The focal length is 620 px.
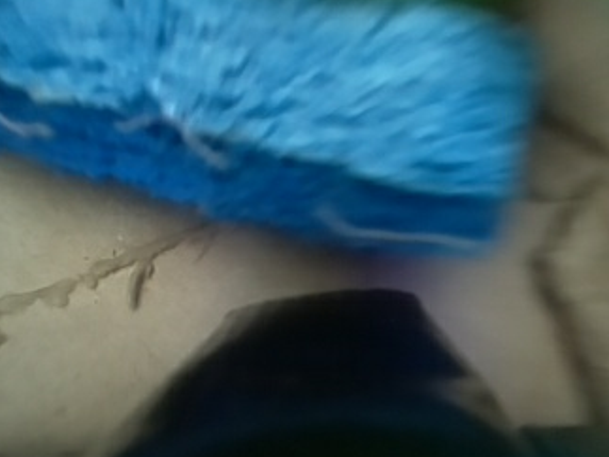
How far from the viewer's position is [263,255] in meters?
0.077

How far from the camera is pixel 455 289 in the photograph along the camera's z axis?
7.8 cm

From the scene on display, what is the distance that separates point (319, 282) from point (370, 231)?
0.028 metres

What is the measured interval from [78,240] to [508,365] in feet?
0.183

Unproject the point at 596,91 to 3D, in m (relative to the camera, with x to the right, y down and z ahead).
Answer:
(0.036, -0.017, 0.077)

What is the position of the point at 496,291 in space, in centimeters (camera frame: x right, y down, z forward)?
(2.4, 0.8, 7.8)

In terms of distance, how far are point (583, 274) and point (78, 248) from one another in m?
0.063

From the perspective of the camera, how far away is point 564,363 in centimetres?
7.8

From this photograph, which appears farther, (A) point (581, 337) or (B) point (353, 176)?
(A) point (581, 337)

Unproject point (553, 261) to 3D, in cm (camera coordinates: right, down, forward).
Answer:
(3.1, 0.4, 7.7)

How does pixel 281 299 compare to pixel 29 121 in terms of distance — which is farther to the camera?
pixel 281 299

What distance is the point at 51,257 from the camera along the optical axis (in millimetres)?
76

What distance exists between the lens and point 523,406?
77 millimetres

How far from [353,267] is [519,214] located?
0.071ft

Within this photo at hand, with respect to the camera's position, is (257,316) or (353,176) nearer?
(353,176)

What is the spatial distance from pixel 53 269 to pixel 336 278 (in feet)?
0.114

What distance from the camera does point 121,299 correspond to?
0.249 ft

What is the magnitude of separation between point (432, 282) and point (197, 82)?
0.042m

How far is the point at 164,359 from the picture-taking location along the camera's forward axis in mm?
76

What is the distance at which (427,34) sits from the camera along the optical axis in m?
0.046

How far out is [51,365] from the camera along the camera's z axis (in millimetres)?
75
